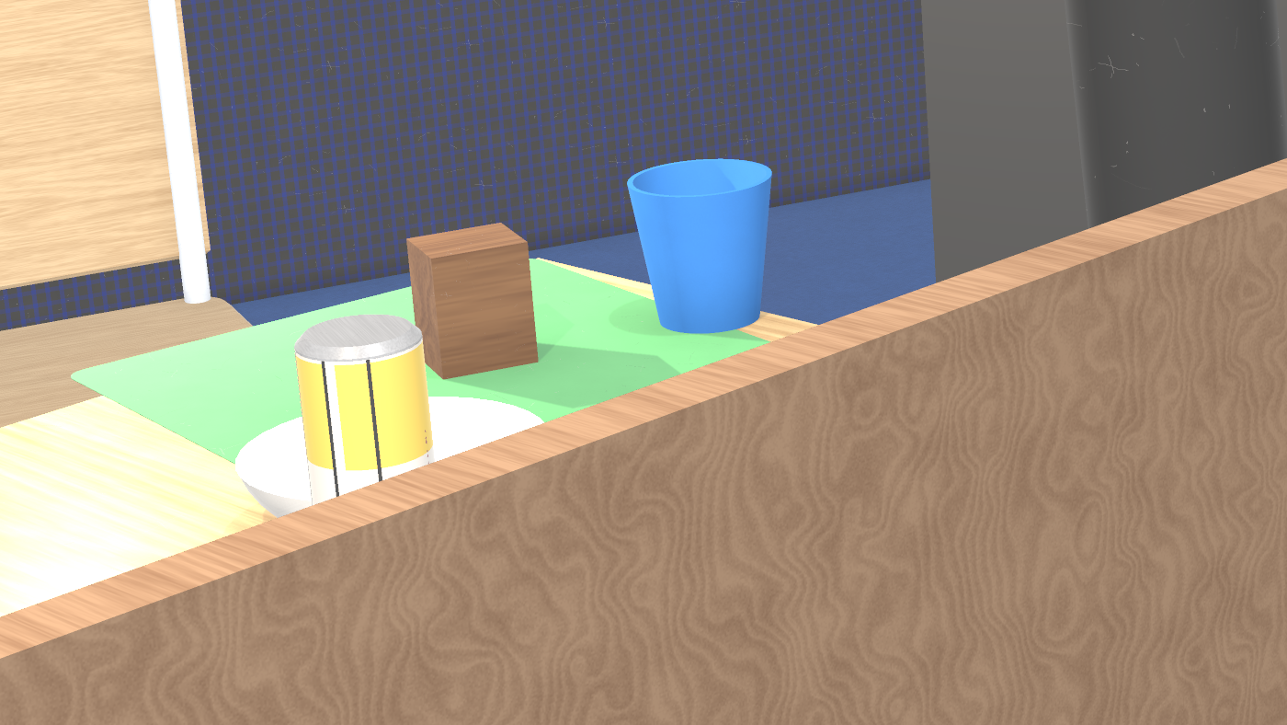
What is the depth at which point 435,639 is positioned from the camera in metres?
0.757

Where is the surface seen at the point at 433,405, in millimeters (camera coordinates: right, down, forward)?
(-101, 20, 1610)

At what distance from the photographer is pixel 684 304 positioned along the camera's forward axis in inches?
70.69

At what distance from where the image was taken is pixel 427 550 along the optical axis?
2.461 feet

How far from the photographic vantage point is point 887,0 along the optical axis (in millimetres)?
5489

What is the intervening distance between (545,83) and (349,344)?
3957 millimetres

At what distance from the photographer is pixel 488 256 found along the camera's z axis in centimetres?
174.9

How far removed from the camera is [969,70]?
214.9 centimetres

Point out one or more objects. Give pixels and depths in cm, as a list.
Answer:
- cup (703, 241): 177.6 cm

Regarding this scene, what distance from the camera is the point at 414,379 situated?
1.384 meters

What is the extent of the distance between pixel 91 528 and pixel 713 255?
0.381m

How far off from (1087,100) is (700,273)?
51.7 cm

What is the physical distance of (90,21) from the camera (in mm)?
3463

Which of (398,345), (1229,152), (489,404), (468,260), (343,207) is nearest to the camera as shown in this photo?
(1229,152)

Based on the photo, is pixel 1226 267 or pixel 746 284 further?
pixel 746 284

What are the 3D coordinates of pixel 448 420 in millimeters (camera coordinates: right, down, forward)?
(-93, 27, 1607)

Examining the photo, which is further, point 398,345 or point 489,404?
point 489,404

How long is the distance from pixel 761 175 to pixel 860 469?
980 mm
